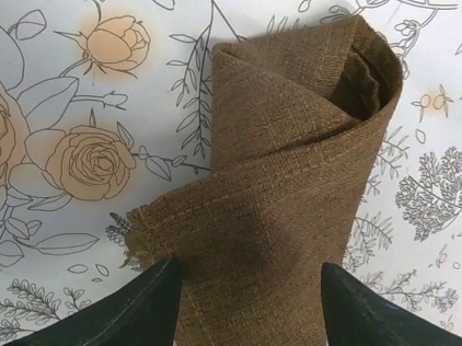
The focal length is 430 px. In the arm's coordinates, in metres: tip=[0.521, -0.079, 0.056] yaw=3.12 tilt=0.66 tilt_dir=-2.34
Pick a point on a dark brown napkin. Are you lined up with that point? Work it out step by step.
Dark brown napkin: pixel (307, 97)
Going straight down, the gripper lands at: (249, 271)
Offset right in the picture ≈ 0.021 m
Offset up in the picture ≈ 0.057 m
Picture right, in the arm's axes = (cos(yaw), sin(yaw)) = (cos(3.12), sin(3.12)) = (-1.000, 0.022)
Picture up, in the arm's axes = (-sin(yaw), cos(yaw)) = (-0.022, -1.000)
Move = offset right × picture right + offset up × picture up = 0.021 × (-1.000, 0.022) + 0.057 × (-0.022, -1.000) = (-0.022, -0.057) m
Goal = tip + move = (0.521, -0.079) + (-0.022, -0.057) = (0.499, -0.136) m
Length of the move = √((-0.022)² + (-0.057)²) = 0.061 m
Lined up (within 0.02 m)? 0.061 ≥ 0.02, so no
